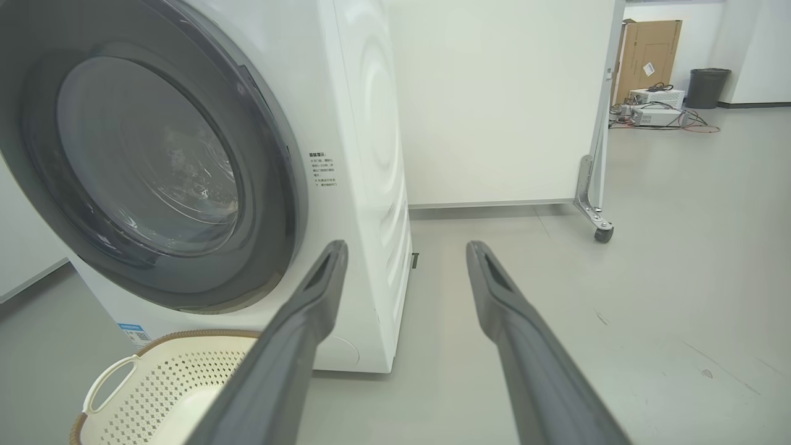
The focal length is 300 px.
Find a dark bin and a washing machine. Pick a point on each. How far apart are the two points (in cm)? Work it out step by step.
Dark bin: pixel (707, 82), depth ≈ 249.2 cm
Washing machine: pixel (199, 227), depth ≈ 50.4 cm
Offset in the image plane ≈ 337.9 cm
Depth offset = 249.2 - 50.4 = 198.8 cm
Straight-line distance = √(offset in the image plane² + depth offset²) = √(337.9² + 198.8²) = 392.0 cm
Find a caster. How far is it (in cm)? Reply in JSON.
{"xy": [602, 235], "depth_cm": 93.7}
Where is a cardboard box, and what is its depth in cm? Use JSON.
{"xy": [649, 38], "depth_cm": 261.5}
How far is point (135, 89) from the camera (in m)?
0.380
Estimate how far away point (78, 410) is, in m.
0.621
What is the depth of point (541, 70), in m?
0.893
